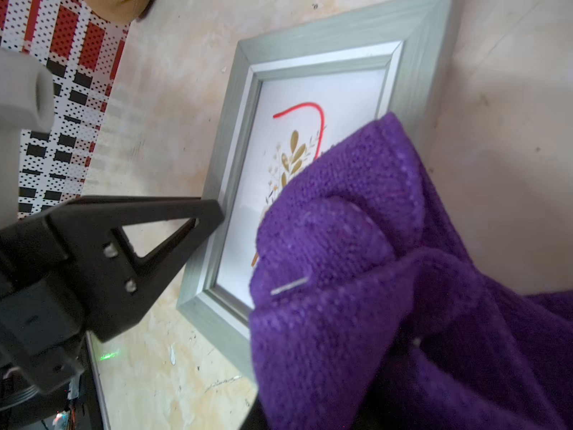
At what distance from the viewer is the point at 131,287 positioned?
5.74 inches

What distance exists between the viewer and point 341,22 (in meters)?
0.123

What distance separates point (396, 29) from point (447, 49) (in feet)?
0.080

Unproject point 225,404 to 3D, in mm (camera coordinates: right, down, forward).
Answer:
(-42, 124, 174)

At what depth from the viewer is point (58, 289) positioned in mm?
117

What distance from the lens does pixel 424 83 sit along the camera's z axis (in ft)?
0.324

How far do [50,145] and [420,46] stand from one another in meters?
0.625

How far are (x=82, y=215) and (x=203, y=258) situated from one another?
7.7cm

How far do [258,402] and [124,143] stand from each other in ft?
1.336

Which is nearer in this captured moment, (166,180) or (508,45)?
(508,45)

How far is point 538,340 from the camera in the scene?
0.072m

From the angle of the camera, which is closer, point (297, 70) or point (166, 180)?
point (297, 70)

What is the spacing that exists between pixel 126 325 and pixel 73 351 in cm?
2.3

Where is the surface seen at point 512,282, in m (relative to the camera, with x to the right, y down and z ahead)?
(0.084, 0.023, 0.084)

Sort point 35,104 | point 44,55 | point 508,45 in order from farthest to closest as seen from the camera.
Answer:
1. point 44,55
2. point 35,104
3. point 508,45

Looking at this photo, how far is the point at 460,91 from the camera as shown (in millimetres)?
100

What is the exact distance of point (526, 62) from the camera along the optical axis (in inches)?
3.46

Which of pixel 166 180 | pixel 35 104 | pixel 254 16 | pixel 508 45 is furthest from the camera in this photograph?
pixel 166 180

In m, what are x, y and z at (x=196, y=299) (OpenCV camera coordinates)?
(-0.067, 0.060, 0.190)

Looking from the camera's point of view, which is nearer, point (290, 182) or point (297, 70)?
point (290, 182)

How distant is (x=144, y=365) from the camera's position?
0.837 feet

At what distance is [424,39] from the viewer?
0.099 meters
